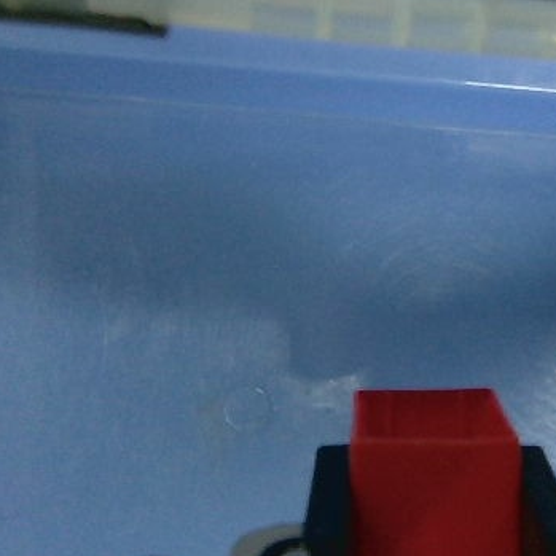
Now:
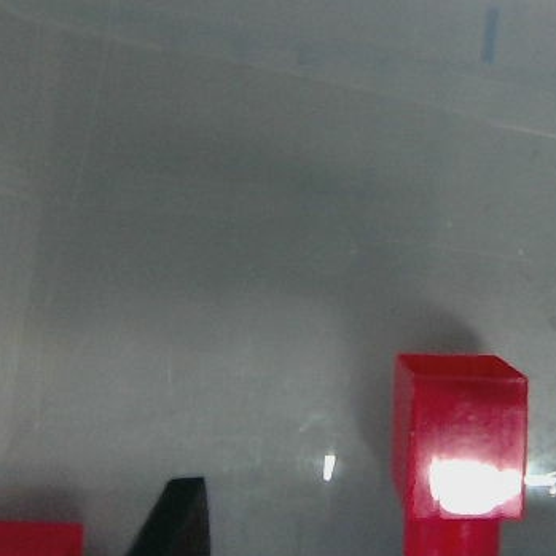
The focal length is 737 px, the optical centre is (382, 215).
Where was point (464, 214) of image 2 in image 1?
out of view
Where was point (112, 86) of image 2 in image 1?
out of view
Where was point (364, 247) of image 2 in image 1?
out of view
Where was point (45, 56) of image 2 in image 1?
out of view
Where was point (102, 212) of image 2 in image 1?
out of view
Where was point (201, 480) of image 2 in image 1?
on the gripper
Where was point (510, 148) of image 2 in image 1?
out of view
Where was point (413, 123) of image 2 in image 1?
out of view
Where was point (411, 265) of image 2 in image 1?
out of view
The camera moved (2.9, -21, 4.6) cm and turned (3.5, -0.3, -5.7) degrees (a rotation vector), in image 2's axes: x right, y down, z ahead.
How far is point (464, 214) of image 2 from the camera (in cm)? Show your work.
Match in image 1: out of view, so can't triangulate
Depth by eye ≈ 22.7 cm
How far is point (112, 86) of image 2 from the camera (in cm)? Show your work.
Match in image 1: out of view, so can't triangulate
Depth by eye ≈ 21.3 cm
